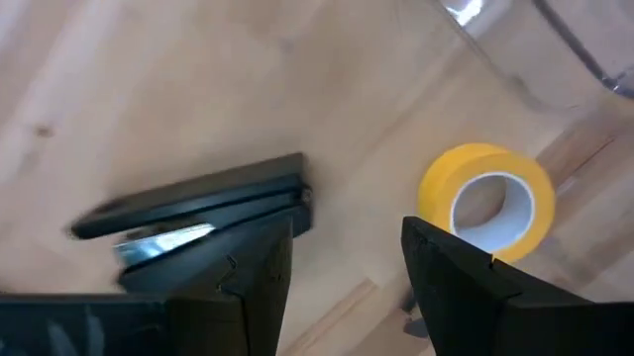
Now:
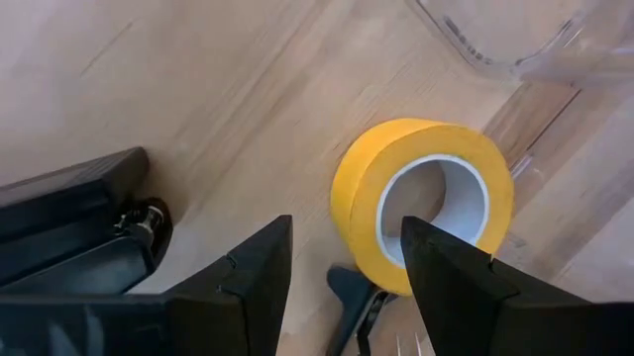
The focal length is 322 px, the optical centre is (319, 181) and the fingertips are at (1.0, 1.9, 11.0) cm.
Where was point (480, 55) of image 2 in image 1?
[540, 101]
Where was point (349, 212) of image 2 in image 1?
[431, 204]
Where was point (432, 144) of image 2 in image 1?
[494, 164]
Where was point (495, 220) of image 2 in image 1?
[538, 223]
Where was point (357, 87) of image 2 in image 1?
[442, 122]
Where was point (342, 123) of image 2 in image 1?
[432, 142]
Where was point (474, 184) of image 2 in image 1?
[524, 194]
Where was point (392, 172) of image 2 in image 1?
[464, 181]
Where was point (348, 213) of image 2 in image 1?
[431, 205]
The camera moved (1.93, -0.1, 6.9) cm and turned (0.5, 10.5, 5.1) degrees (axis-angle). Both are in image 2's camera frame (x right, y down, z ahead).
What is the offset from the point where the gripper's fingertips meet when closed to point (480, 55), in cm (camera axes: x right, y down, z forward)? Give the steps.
Match in image 1: (540, 101)
Lens distortion: small
Corrected for the turn = (540, 101) rotated by (-0.5, -10.5, -5.1) degrees = (455, 97)
Parallax in y = 97 - 55 = 42 px
Pixels from centre = 97 - 181 = -84 px
Depth = (focal length * move down - pixels from centre * move ahead) / parallax = (322 * (-0.1) - (-84) * 6.9) / 42 = (-32.2 - (-579.6)) / 42 = 547.4 / 42 = 13.0 cm
Right of the camera = (x - centre x) * depth / focal length = (480 - 319) * 13.0 / 322 = 6.5 cm
Down from the camera = (y - centre y) * depth / focal length = (55 - 181) * 13.0 / 322 = -5.1 cm
From the fingertips = (right, down, depth) - fingertips = (6.5, -5.1, 13.0) - (1.0, 1.9, 11.0) = (5.5, -7.0, 2.0) cm
Between the fingers? no
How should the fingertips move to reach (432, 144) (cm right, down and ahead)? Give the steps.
Match in image 1: (494, 164)
Lens distortion: small
Corrected for the turn = (494, 164) rotated by (-0.5, -10.5, -5.1) degrees = (422, 156)
Parallax in y = 156 - 144 = 12 px
Pixels from centre = 156 - 181 = -25 px
Depth = (focal length * move down - pixels from centre * move ahead) / parallax = (322 * (-0.1) - (-25) * 6.9) / 12 = (-32.2 - (-172.5)) / 12 = 140.3 / 12 = 11.7 cm
Right of the camera = (x - centre x) * depth / focal length = (432 - 319) * 11.7 / 322 = 4.1 cm
Down from the camera = (y - centre y) * depth / focal length = (144 - 181) * 11.7 / 322 = -1.3 cm
From the fingertips = (right, down, depth) - fingertips = (4.1, -1.3, 11.7) - (1.0, 1.9, 11.0) = (3.1, -3.2, 0.7) cm
Between the fingers? no
